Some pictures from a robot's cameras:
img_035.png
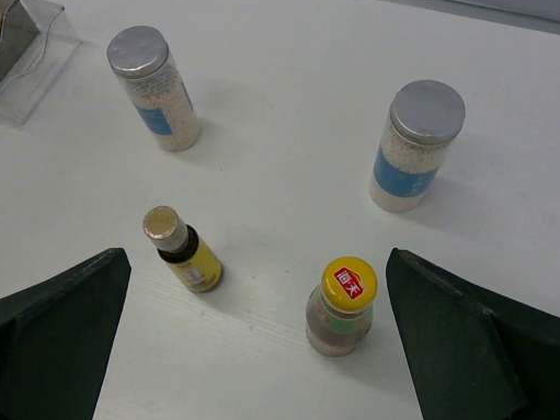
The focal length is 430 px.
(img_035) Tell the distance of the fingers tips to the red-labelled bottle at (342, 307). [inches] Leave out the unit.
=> 5
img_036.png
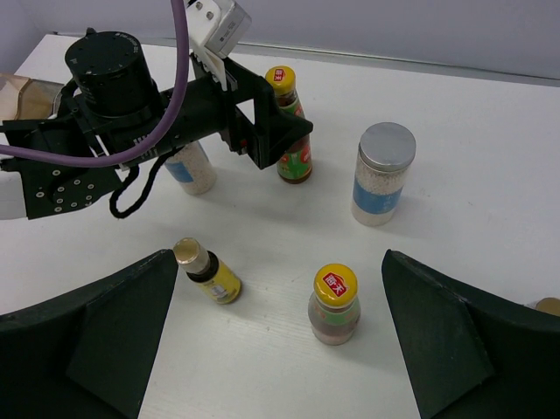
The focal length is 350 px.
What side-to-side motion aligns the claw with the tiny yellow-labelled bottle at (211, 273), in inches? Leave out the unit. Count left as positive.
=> +3
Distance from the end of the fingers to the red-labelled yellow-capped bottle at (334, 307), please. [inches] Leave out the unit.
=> 5
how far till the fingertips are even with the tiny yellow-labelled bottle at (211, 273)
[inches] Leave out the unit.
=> 4
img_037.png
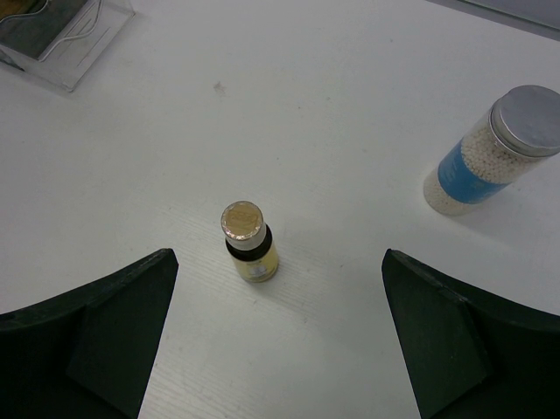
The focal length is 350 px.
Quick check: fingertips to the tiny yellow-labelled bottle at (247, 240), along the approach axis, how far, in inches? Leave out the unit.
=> 2
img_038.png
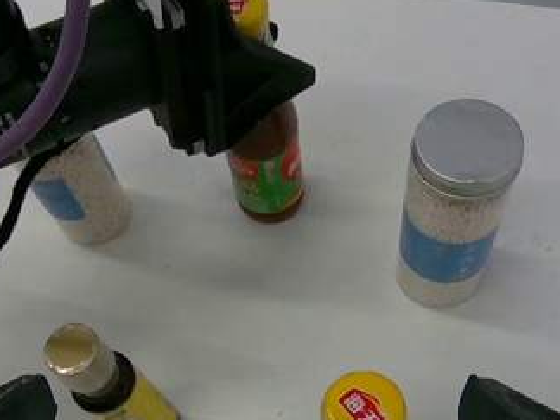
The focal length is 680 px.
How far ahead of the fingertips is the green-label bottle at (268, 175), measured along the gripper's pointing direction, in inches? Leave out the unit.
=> 11
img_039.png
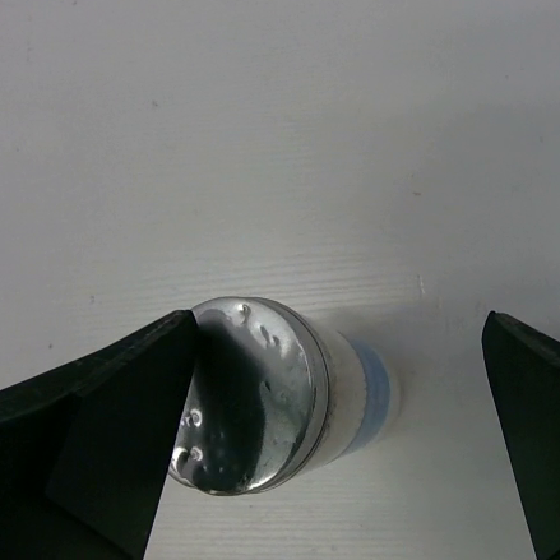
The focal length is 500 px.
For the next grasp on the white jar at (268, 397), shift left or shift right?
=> left
